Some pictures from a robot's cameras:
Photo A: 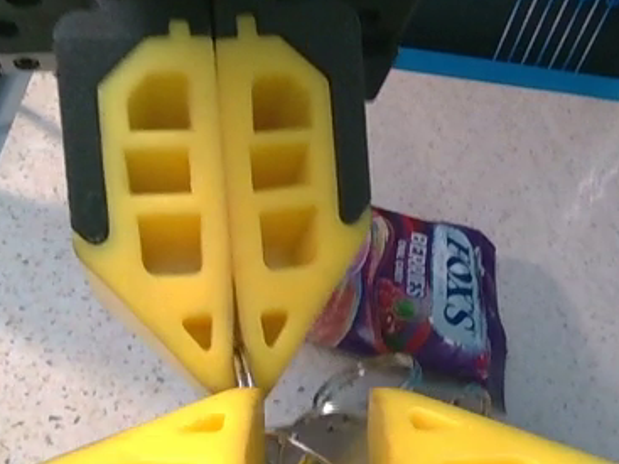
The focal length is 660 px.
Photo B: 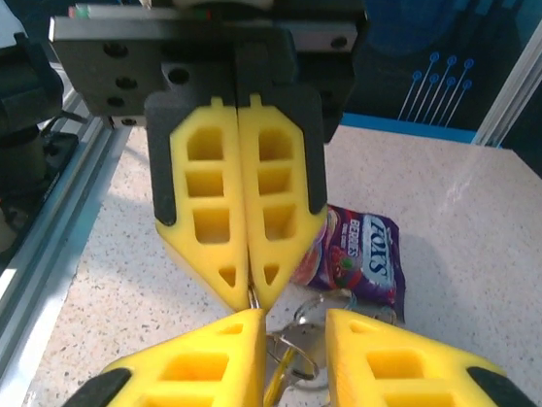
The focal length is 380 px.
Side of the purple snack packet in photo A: right.
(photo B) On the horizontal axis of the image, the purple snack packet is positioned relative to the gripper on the right.
